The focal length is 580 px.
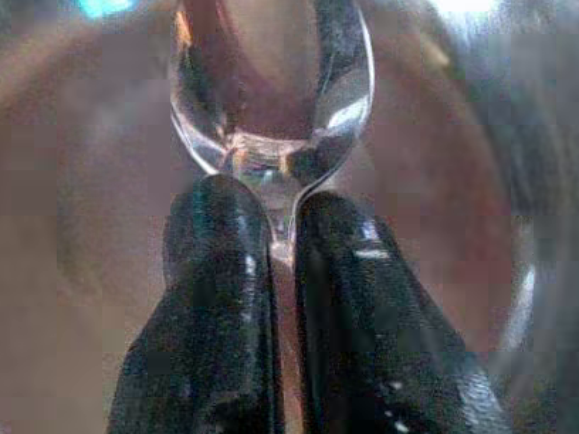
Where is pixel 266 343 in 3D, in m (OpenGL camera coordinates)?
(-0.003, -0.014, -0.065)

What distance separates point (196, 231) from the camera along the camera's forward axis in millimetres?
88

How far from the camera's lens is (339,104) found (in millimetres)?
114

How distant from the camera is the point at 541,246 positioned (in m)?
0.139

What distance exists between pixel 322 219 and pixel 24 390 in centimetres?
7.8

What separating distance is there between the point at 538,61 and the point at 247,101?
0.089 m

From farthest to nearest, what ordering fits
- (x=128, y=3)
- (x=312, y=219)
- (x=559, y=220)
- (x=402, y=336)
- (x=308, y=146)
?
(x=128, y=3), (x=559, y=220), (x=308, y=146), (x=312, y=219), (x=402, y=336)

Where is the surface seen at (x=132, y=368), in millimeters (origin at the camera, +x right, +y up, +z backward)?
(-18, -17, -64)

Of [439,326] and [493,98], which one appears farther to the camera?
[493,98]

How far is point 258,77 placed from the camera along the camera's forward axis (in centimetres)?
11.2

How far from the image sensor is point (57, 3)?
164mm

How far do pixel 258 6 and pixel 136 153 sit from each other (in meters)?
0.056

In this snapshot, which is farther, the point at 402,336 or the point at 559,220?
the point at 559,220

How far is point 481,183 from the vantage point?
5.79 inches

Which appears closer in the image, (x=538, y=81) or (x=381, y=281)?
(x=381, y=281)

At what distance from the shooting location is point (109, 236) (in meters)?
0.139

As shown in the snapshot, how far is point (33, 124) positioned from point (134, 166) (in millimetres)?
32

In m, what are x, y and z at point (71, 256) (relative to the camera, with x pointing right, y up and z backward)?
(-0.053, -0.009, -0.136)

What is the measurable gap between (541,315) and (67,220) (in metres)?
0.112

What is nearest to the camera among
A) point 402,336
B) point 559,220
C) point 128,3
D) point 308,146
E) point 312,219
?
point 402,336

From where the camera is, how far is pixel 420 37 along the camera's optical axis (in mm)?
160

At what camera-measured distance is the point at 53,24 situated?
6.39 inches

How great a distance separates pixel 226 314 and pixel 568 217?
105 millimetres
